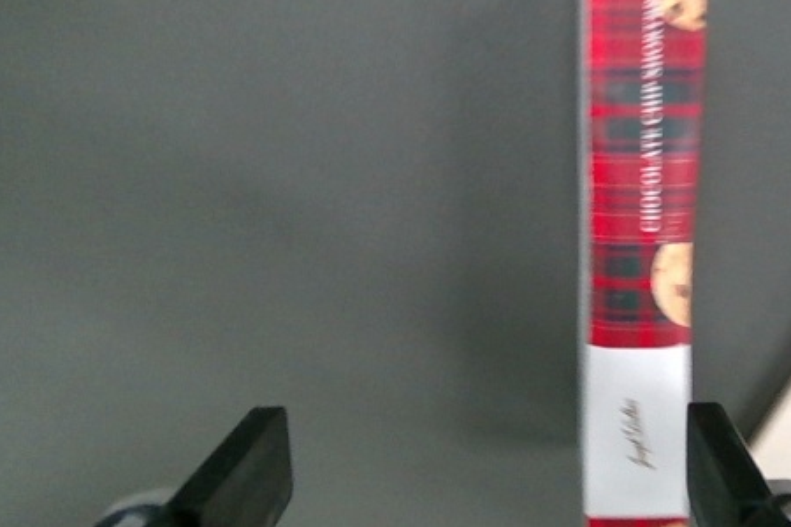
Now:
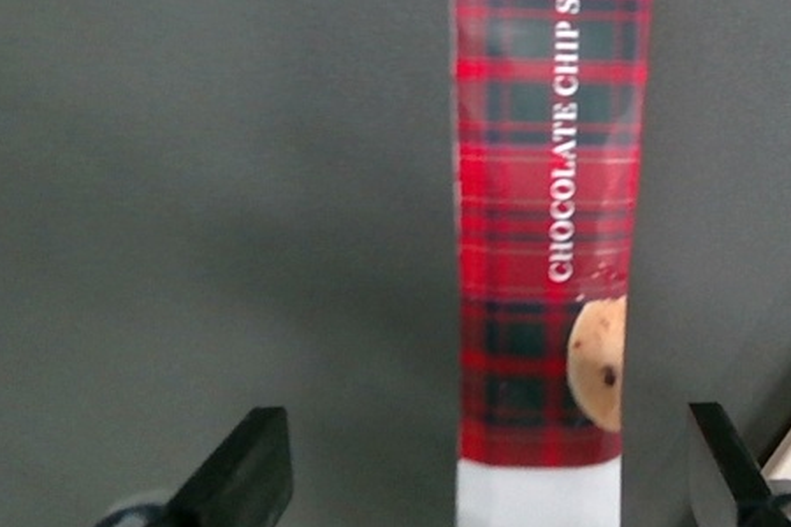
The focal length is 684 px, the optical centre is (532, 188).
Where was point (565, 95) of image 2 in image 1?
[655, 123]
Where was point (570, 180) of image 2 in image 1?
[658, 172]
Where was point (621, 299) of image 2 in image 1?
[689, 244]
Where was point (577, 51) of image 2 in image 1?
[659, 98]
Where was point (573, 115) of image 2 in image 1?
[660, 134]
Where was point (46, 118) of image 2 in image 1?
[296, 146]
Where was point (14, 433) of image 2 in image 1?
[266, 360]
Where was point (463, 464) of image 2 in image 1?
[588, 346]
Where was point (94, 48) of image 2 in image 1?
[328, 99]
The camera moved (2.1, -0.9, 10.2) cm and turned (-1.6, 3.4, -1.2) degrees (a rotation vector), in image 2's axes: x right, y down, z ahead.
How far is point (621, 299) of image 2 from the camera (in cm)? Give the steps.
Match in image 1: (689, 244)
Lens distortion: small
With the camera's turn undone = (689, 244) rotated by (1.6, -3.4, 1.2) degrees = (646, 227)
Parallax in y = 227 - 299 = -72 px
Pixels from centre = 227 - 188 = 39 px
Depth = (focal length × move down - pixels from centre × move ahead) / parallax = (684 × (-0.9) - 39 × 10.2) / (-72) = (-615.6 - 397.8) / (-72) = -1013.4 / (-72) = 14.1 cm
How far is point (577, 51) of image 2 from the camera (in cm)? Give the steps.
Match in image 1: (659, 98)
Lens distortion: small
With the camera's turn undone = (659, 98) rotated by (1.6, -3.4, 1.2) degrees = (620, 82)
Parallax in x = 620 - 577 = 43 px
Pixels from centre = 620 - 532 = 88 px
Depth = (focal length × move right - pixels from centre × move ahead) / parallax = (684 × 2.1 - 88 × 10.2) / 43 = (1436.4 - 897.6) / 43 = 538.8 / 43 = 12.5 cm
